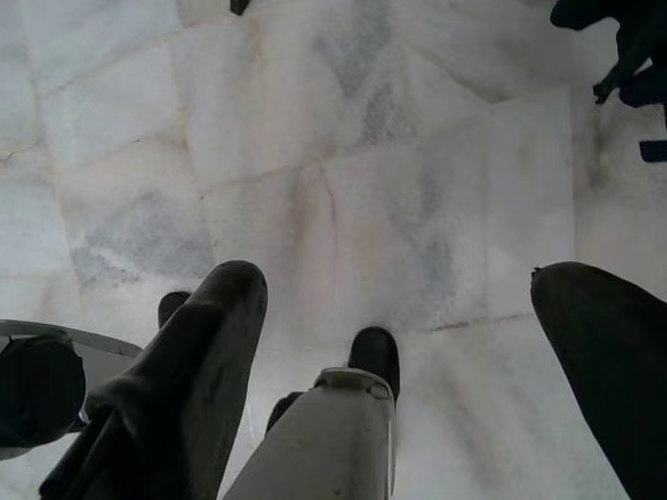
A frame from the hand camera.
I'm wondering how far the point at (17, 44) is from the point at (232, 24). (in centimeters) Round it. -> 39 centimetres
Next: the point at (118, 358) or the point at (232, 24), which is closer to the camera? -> the point at (118, 358)
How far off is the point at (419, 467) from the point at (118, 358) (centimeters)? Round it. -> 45 centimetres
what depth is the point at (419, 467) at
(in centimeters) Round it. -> 60 centimetres
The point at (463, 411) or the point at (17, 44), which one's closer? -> the point at (463, 411)
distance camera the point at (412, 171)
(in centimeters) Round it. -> 62 centimetres
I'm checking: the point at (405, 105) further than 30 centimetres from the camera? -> yes
